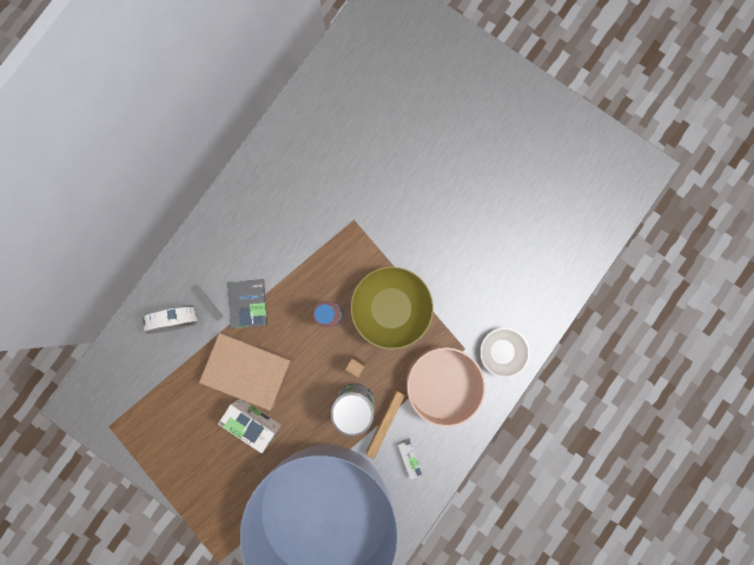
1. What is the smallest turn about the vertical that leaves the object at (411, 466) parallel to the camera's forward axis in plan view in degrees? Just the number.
19
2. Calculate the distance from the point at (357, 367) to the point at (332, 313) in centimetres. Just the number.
11
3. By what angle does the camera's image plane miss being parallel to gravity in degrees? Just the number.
86
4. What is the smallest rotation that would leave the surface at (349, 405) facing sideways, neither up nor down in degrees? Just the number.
90
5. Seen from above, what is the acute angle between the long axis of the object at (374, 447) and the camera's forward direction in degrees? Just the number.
27
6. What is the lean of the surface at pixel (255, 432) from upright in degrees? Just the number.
90
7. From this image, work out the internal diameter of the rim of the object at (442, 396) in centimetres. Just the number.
12
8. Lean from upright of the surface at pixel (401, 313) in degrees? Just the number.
90
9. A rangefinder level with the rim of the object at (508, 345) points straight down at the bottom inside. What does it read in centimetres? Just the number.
2
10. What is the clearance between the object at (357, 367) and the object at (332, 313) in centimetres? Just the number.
6
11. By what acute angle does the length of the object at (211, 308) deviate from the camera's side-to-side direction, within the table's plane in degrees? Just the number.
51
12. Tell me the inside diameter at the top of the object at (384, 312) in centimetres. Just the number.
13
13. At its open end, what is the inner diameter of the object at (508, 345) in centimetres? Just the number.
8
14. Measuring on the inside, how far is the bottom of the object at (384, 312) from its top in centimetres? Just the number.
6
